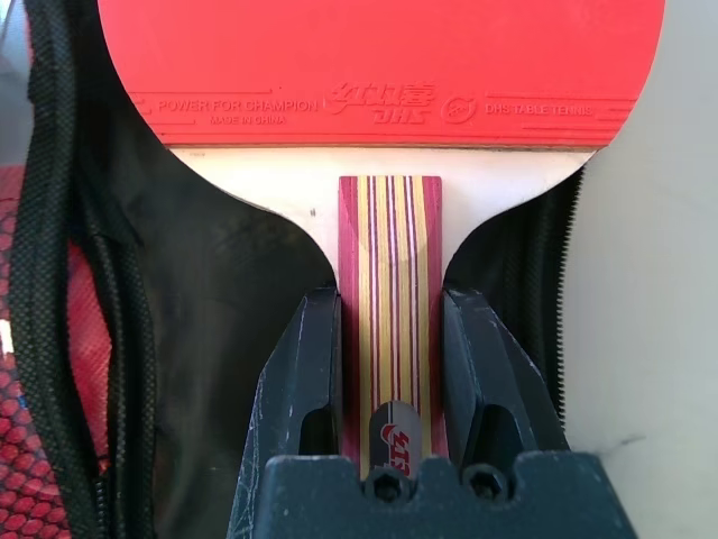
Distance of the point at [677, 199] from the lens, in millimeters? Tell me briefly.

From where the picture was taken, the point at [677, 199] is about 141 mm away.

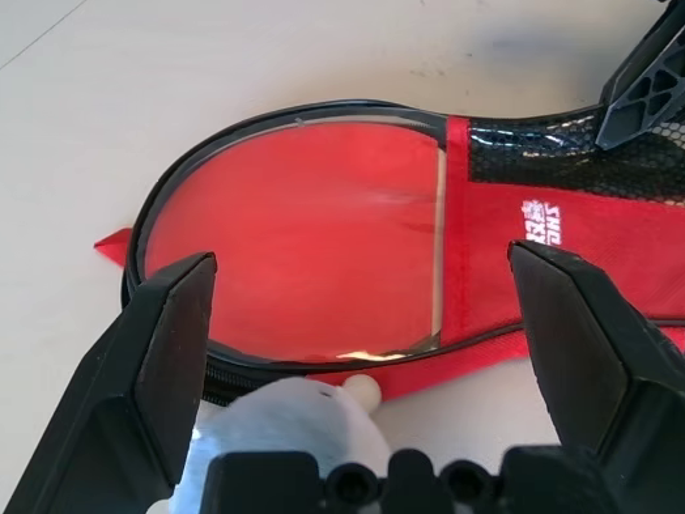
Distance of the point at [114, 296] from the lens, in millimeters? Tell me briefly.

From where the picture was taken, the point at [114, 296] is about 267 mm away.

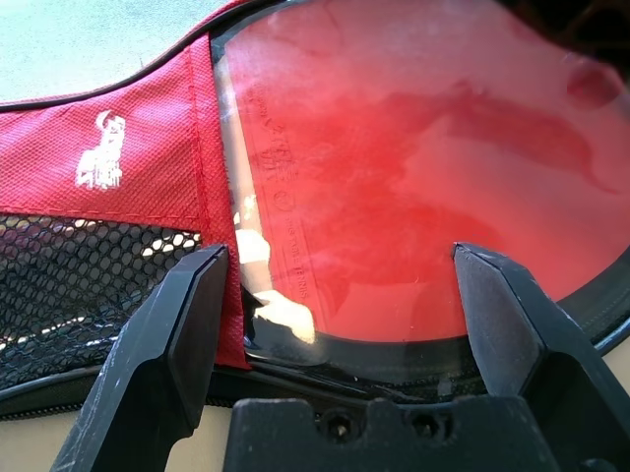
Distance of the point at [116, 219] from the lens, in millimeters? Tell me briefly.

From where the picture was taken, the point at [116, 219] is about 134 mm away.

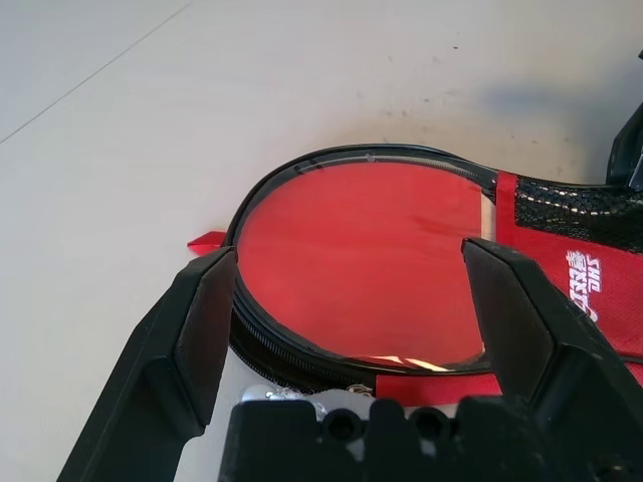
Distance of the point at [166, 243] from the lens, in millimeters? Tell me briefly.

From where the picture was taken, the point at [166, 243] is about 283 mm away.

